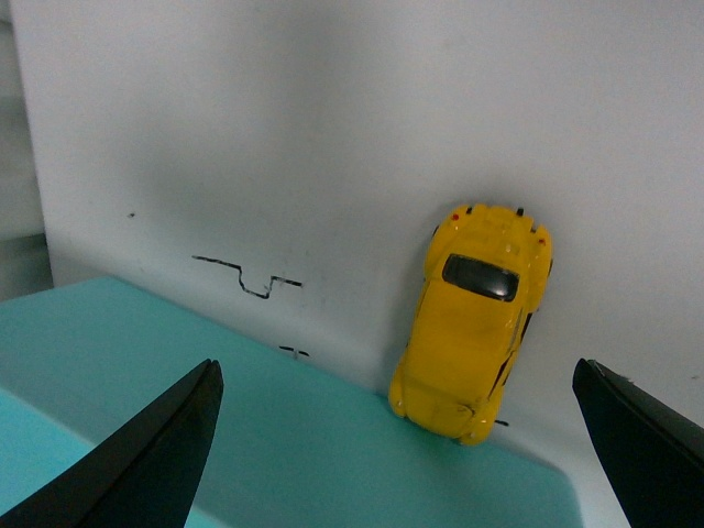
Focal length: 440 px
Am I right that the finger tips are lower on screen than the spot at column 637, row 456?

no

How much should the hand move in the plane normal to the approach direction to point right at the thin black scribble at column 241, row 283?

7 centimeters to the left, 6 centimeters down

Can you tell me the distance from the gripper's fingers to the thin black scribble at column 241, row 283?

16 centimeters

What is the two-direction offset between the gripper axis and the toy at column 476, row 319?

3 centimeters to the right, 2 centimeters down

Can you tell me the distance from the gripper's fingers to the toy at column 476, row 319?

6 centimeters

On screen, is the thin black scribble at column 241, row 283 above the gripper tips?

yes

